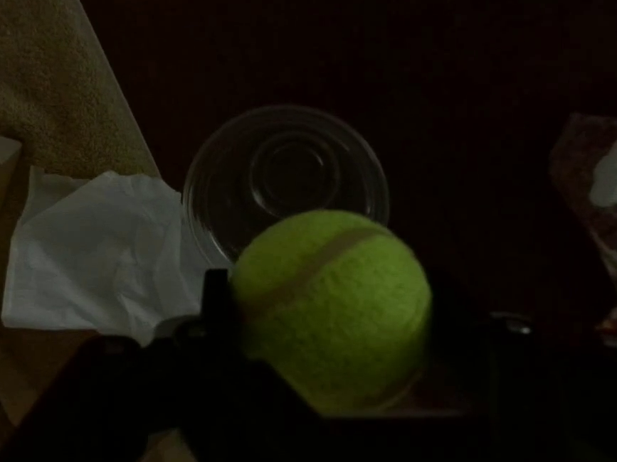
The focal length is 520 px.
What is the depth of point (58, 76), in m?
0.35
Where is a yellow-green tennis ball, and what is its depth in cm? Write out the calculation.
Position in the image: (330, 288)
Edge pixels: (252, 241), (419, 372)
Size in the image = sqrt((419 - 252)^2 + (372 - 241)^2) = 212 px
Physical size ≈ 5.8 cm
Depth = focal length * physical size / size in the image = 520 * 5.8 / 212 = 14.2 cm
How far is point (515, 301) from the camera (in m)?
0.34
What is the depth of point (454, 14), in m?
0.30
